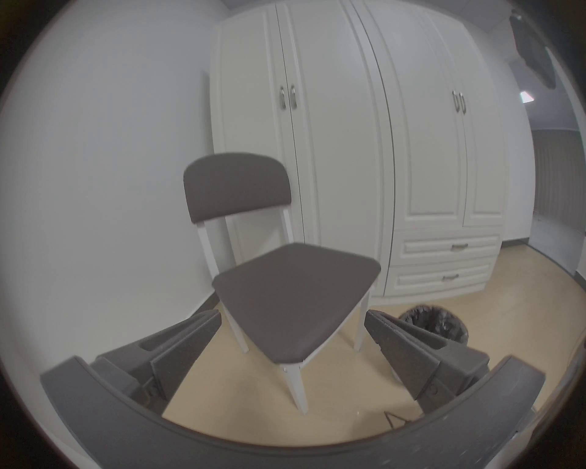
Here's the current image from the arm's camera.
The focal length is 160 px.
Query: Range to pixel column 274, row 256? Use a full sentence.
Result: The range from the camera to pixel column 274, row 256 is 0.539m.
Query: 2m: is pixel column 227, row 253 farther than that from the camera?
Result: no
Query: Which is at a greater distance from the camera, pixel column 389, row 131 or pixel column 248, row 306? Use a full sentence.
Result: From the camera's viewpoint, the farther of pixel column 389, row 131 and pixel column 248, row 306 is pixel column 389, row 131.
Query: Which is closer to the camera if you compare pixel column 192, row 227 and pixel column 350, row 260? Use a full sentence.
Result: Between pixel column 350, row 260 and pixel column 192, row 227, the nearer to the camera turns out to be pixel column 350, row 260.
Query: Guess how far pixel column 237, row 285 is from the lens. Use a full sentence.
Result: Pixel column 237, row 285 has a depth from the camera of 0.394m.
